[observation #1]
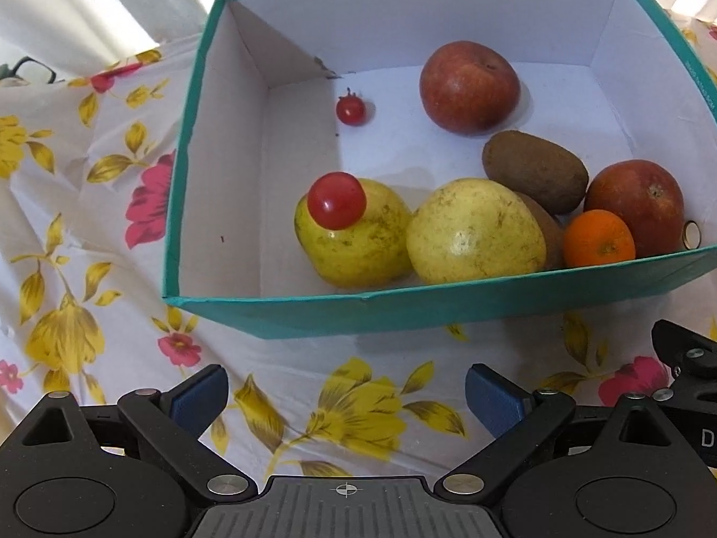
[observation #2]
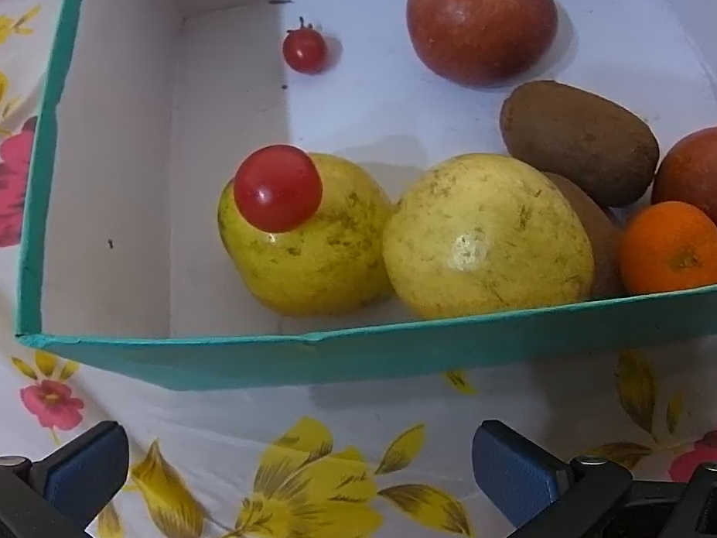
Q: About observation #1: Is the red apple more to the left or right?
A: Right
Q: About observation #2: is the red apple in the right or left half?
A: Right
